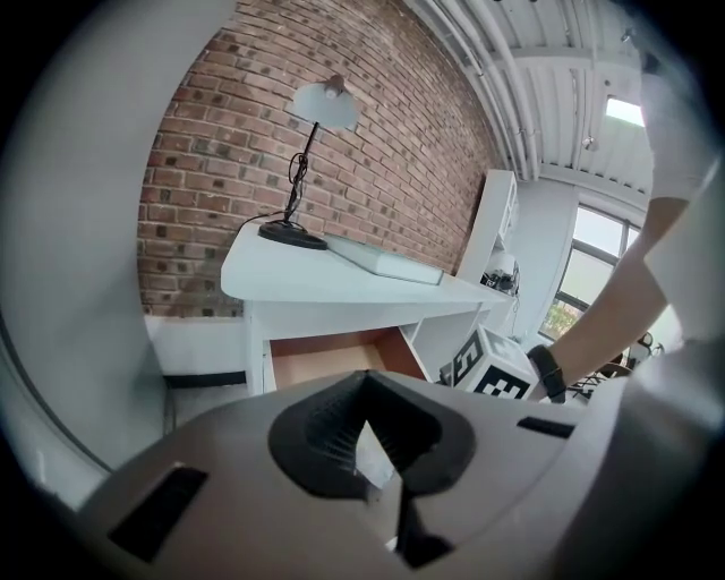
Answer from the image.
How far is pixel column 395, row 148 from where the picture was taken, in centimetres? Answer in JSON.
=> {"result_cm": 73.0}
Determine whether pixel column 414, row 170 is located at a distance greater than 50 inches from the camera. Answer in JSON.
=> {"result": false}
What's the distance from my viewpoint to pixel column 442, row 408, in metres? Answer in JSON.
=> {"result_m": 0.061}
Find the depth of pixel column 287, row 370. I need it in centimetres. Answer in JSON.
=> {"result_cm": 29.0}
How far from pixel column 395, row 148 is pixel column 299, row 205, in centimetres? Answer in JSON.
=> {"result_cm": 59.0}
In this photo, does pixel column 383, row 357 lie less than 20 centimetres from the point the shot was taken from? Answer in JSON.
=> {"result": false}
